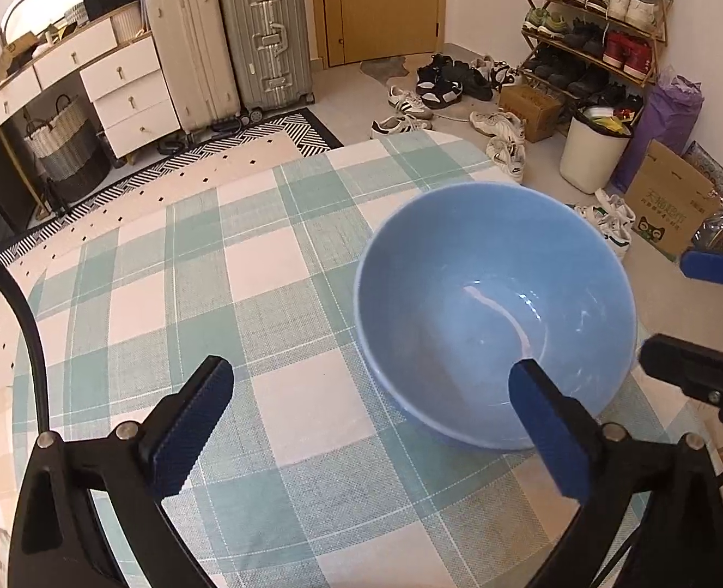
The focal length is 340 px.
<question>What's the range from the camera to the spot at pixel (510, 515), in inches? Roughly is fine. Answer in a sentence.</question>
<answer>The camera sees the spot at pixel (510, 515) at a depth of 9in.</answer>
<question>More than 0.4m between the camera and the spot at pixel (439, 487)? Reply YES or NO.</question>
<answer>NO</answer>
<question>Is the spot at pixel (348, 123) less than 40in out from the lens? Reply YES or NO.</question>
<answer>NO</answer>
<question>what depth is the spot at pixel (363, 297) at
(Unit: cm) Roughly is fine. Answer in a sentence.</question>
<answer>The camera is separated from the spot at pixel (363, 297) by 25cm.</answer>
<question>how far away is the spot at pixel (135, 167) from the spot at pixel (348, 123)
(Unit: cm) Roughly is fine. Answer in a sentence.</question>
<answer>In the real scene, the spot at pixel (348, 123) and the spot at pixel (135, 167) are separated by 127cm, point to point.</answer>
